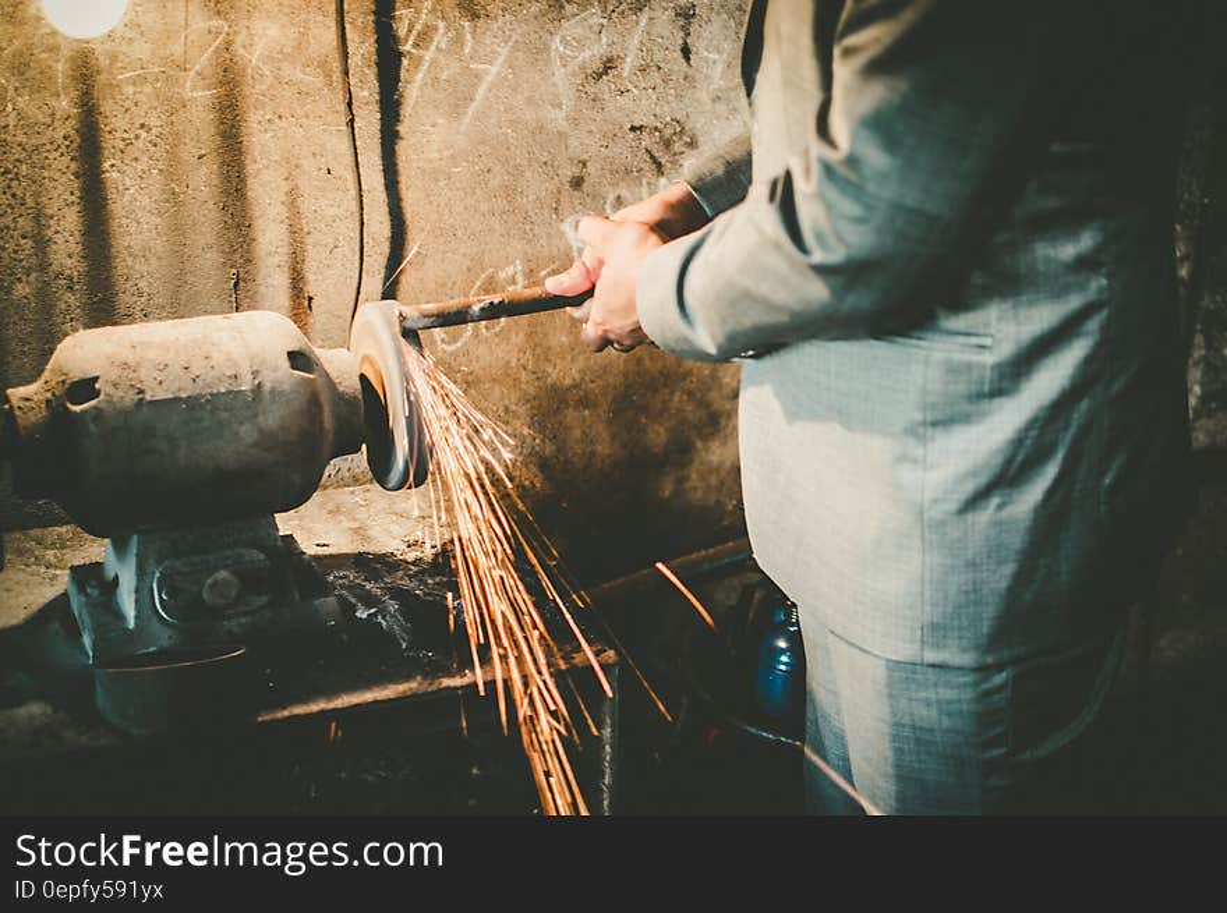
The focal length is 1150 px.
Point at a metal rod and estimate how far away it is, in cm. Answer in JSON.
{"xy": [484, 308], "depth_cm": 113.6}
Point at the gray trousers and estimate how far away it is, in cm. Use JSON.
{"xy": [948, 725], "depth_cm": 96.8}
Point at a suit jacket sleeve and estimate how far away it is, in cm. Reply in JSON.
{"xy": [721, 176], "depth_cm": 113.8}
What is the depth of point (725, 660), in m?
1.684
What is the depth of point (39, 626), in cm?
118.5
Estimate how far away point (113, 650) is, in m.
1.108
